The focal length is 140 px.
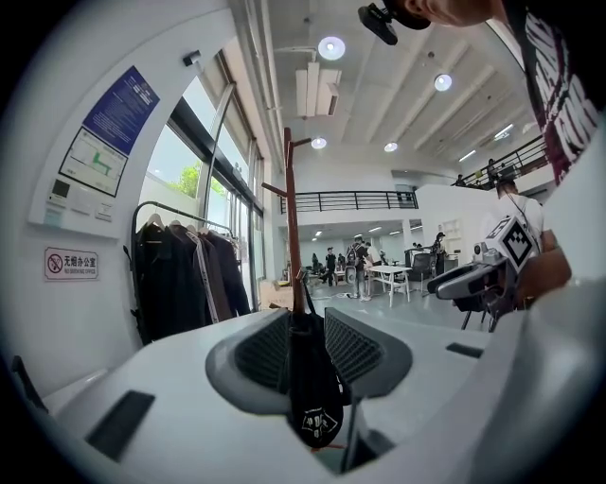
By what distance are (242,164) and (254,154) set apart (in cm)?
70.4

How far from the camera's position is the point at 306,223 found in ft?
16.952

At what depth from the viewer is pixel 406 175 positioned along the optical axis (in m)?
5.263

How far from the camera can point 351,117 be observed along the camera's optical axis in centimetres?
395.8

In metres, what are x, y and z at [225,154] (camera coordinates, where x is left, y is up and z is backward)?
(1.339, 1.453, -2.033)

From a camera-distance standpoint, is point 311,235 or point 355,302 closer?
point 355,302

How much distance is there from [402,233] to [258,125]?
6428 millimetres

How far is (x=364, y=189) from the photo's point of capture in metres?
5.176

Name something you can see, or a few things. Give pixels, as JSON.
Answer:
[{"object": "backpack", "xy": [311, 383]}]

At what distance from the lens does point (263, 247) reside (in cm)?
400.3

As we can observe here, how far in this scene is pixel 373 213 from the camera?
515.7cm

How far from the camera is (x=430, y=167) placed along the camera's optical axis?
506.5 centimetres

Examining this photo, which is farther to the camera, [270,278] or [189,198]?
[270,278]

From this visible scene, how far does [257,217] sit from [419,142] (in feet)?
23.945

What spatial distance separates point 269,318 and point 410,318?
9.167ft

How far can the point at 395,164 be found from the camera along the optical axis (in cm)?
516.7

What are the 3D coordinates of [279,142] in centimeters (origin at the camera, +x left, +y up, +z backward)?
(79.0, 310.0, -397.5)
